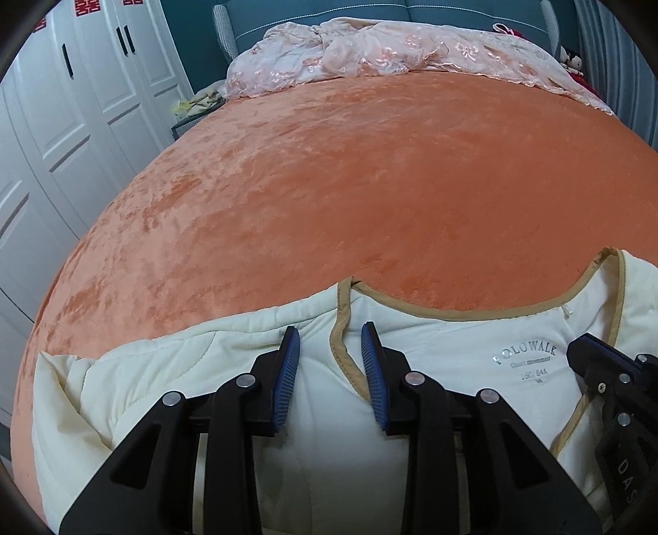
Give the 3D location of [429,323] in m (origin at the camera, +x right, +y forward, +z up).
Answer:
(0.047, 0.110, -0.026)

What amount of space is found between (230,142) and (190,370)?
392mm

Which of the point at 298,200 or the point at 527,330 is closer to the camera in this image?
the point at 527,330

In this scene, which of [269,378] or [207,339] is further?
[207,339]

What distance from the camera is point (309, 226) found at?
17.3 cm

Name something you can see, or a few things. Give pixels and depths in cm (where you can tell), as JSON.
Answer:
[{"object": "orange bedspread", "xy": [370, 185], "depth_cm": 19.1}, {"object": "cream quilted jacket", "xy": [172, 370], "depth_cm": 11.6}, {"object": "teal headboard", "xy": [329, 12]}, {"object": "pink lace cover", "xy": [391, 54]}]

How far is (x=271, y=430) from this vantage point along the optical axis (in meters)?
0.064

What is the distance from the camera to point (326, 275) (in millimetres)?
142

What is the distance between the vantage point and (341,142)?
0.263 meters

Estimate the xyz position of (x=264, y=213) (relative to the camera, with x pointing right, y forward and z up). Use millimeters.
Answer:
(-52, 197, 44)

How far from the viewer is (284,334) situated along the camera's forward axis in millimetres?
112

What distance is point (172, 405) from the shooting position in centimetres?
6.1

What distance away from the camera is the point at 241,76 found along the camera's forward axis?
0.742m

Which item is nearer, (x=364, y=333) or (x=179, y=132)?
(x=364, y=333)

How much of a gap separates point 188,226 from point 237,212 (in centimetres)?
5.5

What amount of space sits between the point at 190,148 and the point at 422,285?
20.47 inches

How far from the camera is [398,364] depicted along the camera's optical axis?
8.8 centimetres

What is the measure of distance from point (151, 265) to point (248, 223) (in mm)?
101
